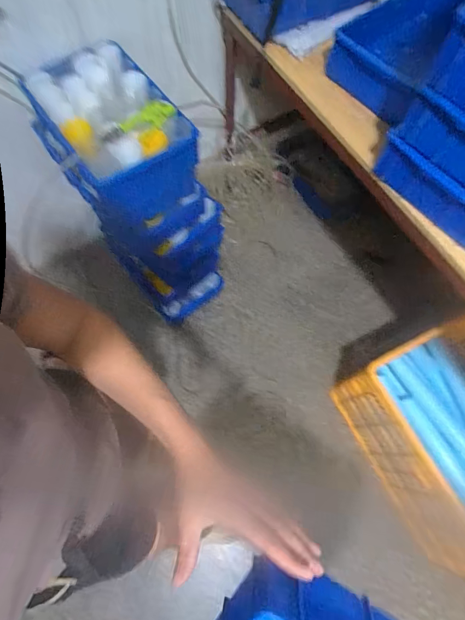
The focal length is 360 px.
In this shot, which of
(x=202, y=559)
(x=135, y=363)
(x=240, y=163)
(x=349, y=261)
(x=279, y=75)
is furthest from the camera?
(x=349, y=261)

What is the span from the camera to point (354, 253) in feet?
5.211

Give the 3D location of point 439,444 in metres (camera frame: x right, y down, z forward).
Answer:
(0.671, 0.435, 1.176)

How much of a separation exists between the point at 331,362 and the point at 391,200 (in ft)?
2.558

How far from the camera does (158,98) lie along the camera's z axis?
87.3 cm

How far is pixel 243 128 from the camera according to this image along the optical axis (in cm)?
136.2

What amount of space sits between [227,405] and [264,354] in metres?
0.240

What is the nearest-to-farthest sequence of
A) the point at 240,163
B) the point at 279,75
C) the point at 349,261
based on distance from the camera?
the point at 279,75, the point at 240,163, the point at 349,261

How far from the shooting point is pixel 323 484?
127.3cm

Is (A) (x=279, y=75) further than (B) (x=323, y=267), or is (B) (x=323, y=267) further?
(B) (x=323, y=267)

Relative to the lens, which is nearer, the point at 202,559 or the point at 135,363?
the point at 135,363

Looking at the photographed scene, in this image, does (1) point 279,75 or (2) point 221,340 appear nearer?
(1) point 279,75

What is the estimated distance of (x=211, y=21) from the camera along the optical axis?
0.902 m

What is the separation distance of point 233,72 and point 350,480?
1333 millimetres

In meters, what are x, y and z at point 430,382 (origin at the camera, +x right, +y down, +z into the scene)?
(0.686, 0.253, 1.259)

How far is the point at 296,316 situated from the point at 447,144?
0.891 meters

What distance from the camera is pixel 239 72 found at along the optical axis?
3.300ft

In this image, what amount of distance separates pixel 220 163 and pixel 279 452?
3.723 ft

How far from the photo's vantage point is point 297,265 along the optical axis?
5.003 ft

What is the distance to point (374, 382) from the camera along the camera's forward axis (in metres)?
1.040

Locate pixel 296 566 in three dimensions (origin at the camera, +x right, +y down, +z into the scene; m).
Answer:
(0.059, 0.235, 0.333)

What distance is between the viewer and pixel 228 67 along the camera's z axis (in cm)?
102.6

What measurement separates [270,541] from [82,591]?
121.3cm
